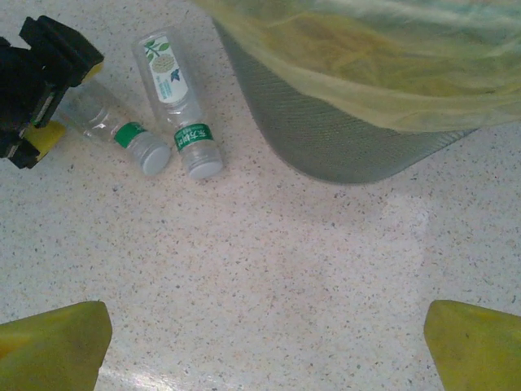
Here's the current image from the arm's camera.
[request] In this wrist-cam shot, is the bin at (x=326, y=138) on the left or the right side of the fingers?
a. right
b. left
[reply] a.
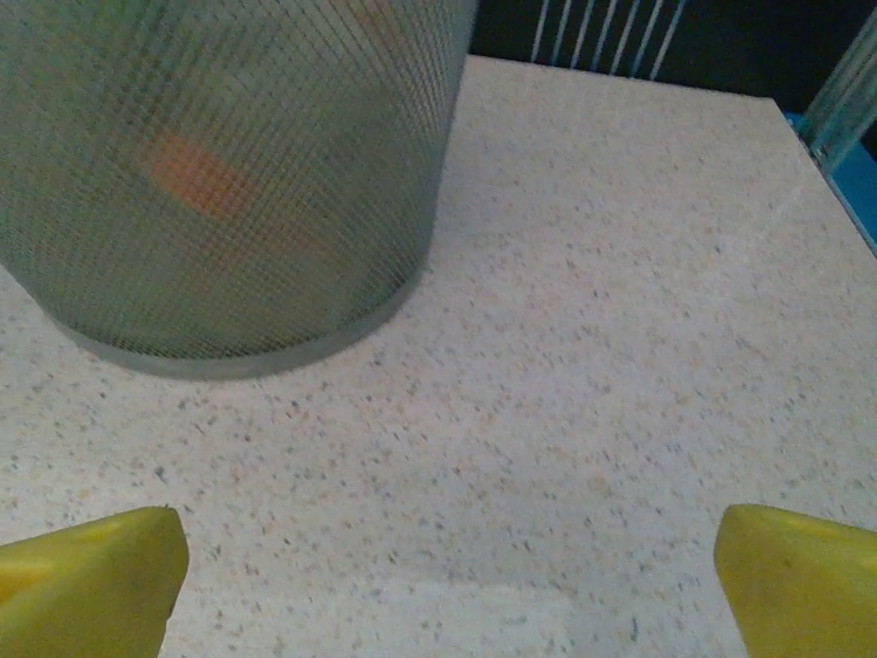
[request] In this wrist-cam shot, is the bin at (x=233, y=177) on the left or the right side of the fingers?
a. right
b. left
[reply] b.
